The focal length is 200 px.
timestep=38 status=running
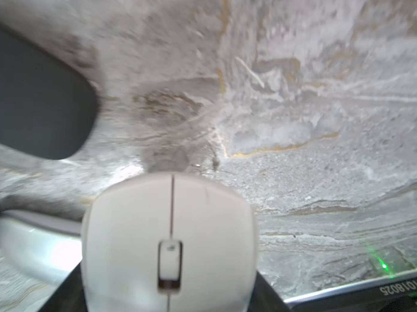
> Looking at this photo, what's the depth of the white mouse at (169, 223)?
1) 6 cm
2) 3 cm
1
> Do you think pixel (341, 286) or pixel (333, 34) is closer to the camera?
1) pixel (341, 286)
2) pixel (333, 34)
2
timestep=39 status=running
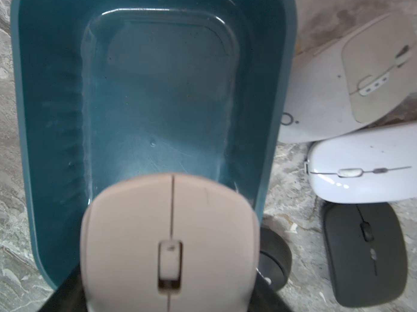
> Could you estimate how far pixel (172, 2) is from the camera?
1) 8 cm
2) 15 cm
2
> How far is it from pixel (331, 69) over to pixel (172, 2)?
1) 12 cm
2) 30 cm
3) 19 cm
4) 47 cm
1
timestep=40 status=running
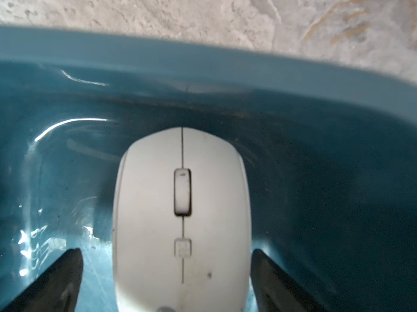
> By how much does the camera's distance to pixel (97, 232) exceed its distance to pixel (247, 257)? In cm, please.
2 cm
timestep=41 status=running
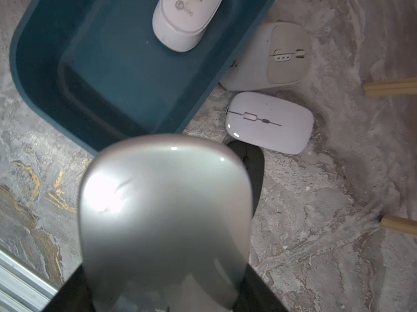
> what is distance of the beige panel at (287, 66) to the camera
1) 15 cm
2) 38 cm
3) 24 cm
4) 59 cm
3
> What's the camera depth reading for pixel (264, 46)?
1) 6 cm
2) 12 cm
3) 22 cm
3
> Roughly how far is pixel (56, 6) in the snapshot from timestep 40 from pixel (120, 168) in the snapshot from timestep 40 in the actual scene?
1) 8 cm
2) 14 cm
1
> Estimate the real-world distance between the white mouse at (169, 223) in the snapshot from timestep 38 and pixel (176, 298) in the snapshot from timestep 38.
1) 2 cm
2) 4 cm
1
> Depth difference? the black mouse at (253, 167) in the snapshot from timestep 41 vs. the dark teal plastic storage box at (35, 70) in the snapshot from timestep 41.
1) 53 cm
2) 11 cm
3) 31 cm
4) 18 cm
2
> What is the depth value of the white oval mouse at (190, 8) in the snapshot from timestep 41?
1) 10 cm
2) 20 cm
2
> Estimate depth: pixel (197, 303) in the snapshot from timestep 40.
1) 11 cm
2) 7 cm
2
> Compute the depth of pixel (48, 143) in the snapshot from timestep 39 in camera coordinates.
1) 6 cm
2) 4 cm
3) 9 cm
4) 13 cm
4
